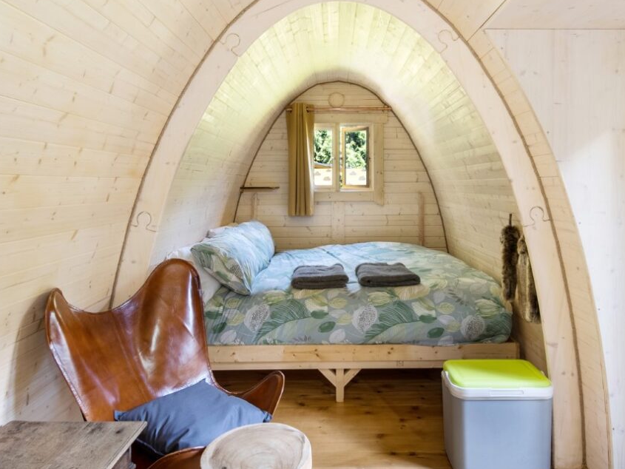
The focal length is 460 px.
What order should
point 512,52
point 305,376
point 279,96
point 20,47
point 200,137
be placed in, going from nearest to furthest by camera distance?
point 20,47
point 512,52
point 200,137
point 305,376
point 279,96

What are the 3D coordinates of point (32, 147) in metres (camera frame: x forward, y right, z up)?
(1.41, -0.87, 0.27)

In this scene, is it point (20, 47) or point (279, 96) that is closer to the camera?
point (20, 47)

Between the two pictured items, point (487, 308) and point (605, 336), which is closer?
point (605, 336)

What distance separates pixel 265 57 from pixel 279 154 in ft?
6.16

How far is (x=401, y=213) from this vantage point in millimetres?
5016

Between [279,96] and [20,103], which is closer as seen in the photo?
[20,103]

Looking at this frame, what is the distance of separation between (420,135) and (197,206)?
2.12 meters

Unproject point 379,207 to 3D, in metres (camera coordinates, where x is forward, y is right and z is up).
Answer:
(5.03, 0.73, 0.31)

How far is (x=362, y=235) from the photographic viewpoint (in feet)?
16.6

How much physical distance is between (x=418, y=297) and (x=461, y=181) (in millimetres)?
1102

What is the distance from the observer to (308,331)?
2946mm

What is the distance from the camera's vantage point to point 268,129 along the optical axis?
4.85 metres

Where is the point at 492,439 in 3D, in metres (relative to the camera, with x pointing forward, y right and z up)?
(2.32, 0.88, -0.99)

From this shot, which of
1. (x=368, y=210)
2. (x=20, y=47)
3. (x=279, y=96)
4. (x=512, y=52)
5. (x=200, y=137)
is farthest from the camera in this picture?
(x=368, y=210)

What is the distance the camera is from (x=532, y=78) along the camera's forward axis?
2013 mm

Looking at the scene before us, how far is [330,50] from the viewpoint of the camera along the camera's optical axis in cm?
377

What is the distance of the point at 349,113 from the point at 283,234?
1501mm

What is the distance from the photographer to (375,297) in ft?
9.94

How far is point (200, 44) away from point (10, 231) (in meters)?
1.17

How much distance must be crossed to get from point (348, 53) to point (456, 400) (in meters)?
2.81

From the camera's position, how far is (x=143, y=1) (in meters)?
1.49

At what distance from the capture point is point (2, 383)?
1.64 meters
